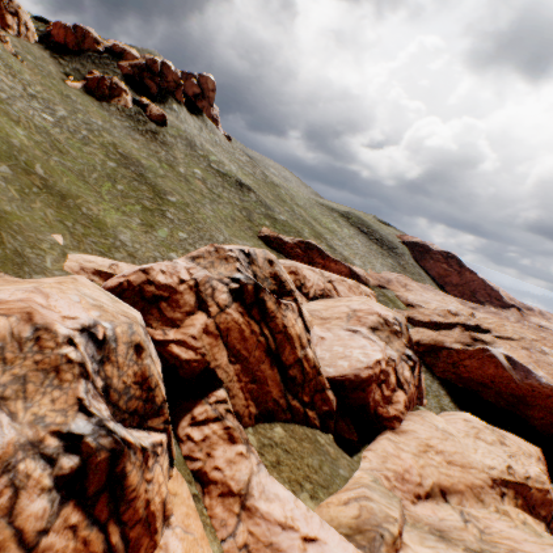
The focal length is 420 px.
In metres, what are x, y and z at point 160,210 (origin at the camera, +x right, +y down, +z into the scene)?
(-11.63, -6.50, 40.52)

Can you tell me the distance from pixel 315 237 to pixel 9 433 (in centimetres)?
5852

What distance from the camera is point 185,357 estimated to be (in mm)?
21388

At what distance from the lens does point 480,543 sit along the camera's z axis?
79.4 feet

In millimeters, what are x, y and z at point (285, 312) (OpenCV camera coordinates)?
(388, 2423, 27921)

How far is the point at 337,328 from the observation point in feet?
120

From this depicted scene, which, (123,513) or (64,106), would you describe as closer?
(123,513)

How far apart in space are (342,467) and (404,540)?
4.79 metres

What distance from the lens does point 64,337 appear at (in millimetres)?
12586

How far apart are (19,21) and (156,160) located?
28773mm

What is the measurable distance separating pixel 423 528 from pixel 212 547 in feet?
45.0

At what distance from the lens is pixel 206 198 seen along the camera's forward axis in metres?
52.6

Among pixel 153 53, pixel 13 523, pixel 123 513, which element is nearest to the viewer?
pixel 13 523

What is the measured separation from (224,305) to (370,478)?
514 inches

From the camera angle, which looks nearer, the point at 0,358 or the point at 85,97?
the point at 0,358

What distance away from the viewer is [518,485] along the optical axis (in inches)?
1229

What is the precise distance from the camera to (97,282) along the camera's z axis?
84.8ft

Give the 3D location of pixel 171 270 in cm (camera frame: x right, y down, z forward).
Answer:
(-630, -32, 2403)

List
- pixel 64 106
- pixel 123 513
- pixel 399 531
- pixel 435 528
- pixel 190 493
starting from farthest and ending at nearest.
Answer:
1. pixel 64 106
2. pixel 435 528
3. pixel 399 531
4. pixel 190 493
5. pixel 123 513

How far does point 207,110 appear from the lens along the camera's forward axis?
79.1 metres

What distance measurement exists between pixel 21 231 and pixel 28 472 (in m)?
19.4

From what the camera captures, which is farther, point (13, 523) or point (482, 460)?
point (482, 460)

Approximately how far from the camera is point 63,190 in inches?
1232
